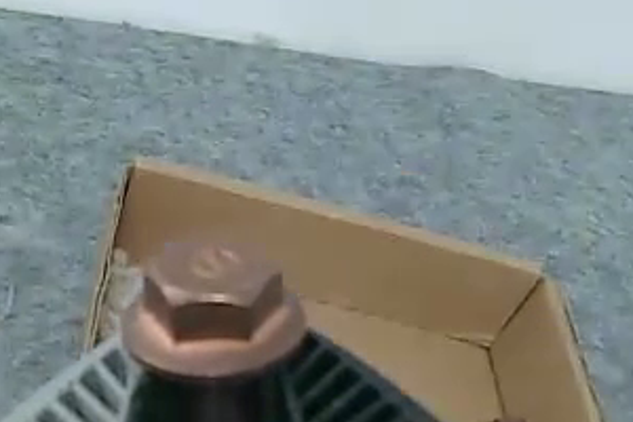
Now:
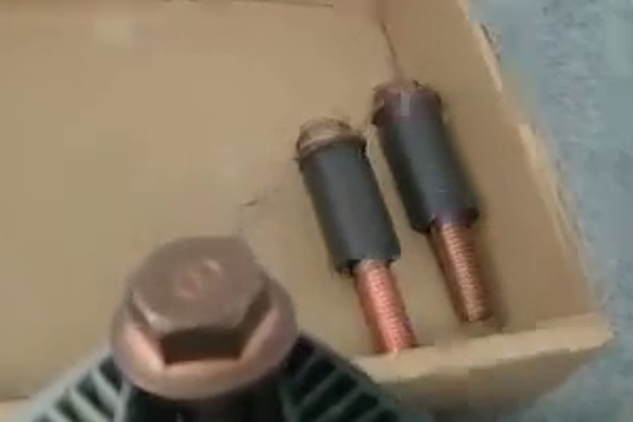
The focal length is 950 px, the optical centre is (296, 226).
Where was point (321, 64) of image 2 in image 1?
[437, 392]
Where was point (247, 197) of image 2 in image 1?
out of view
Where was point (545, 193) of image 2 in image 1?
out of view
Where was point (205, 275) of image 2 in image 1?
moved
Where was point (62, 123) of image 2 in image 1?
hidden
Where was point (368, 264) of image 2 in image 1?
out of view
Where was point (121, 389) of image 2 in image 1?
on the gripper
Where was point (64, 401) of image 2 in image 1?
on the gripper
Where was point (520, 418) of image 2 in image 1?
out of view
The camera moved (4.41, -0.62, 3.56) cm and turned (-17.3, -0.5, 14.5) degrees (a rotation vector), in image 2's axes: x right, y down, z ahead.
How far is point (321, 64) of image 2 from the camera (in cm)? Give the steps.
Match in image 1: (437, 392)
Lens distortion: small
Corrected for the turn = (437, 392) rotated by (17.3, 0.5, -14.5) degrees = (446, 64)
Shift in x = 446 − 321 = 125 px
Pixels from centre = 446 − 296 = 150 px
Depth = (focal length × move right − pixels from centre × move ahead) ÷ shift = (950 × 4.41 − 150 × 3.56) ÷ 125 = (4189.5 − 534) ÷ 125 = 3655.5 ÷ 125 = 29.2 cm
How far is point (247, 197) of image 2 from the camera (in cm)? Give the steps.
Match in image 1: out of view, so can't triangulate
Estimated depth ≈ 26.0 cm
